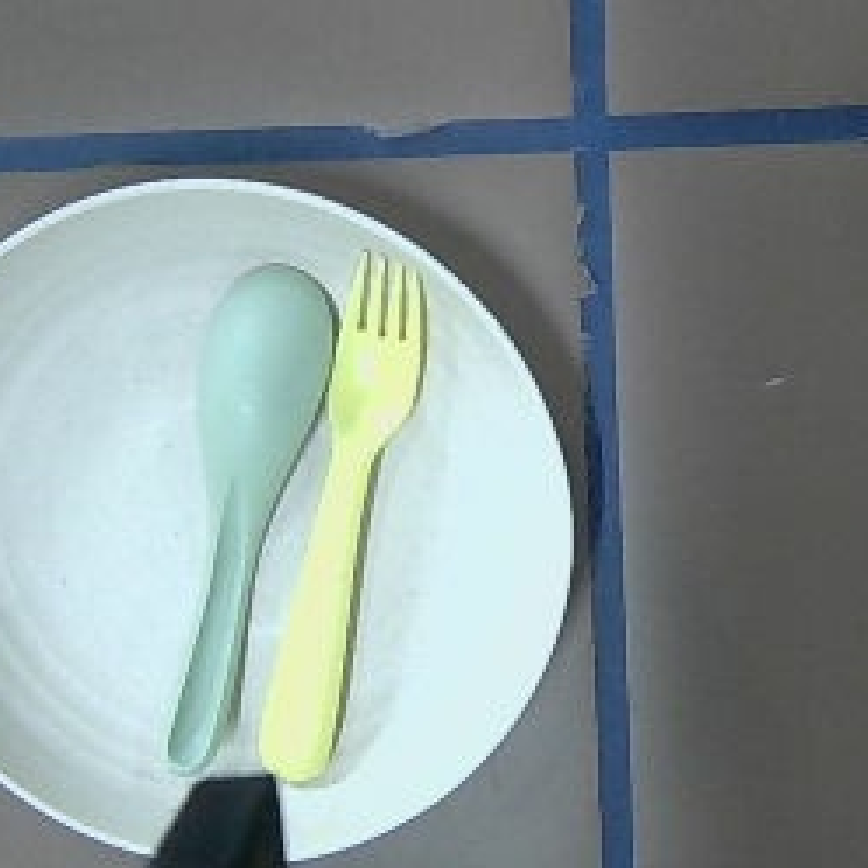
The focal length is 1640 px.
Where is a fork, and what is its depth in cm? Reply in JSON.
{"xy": [383, 334], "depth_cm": 46.2}
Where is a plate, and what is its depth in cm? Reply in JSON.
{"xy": [40, 526], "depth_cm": 48.4}
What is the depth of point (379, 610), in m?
0.49
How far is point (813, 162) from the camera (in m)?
0.46
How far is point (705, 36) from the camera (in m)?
0.46
